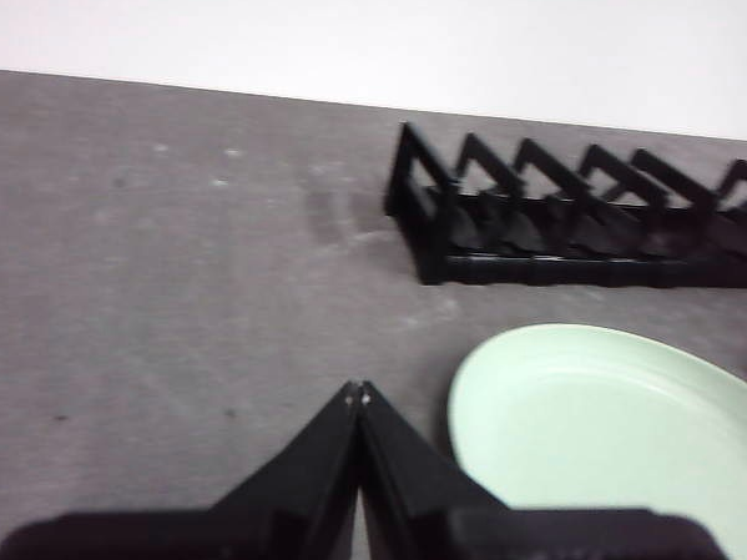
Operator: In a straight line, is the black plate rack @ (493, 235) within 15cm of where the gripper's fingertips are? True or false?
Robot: false
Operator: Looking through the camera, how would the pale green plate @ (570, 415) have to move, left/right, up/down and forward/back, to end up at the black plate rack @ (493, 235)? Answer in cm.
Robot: 2.0cm to the left; 10.7cm up; 9.1cm forward
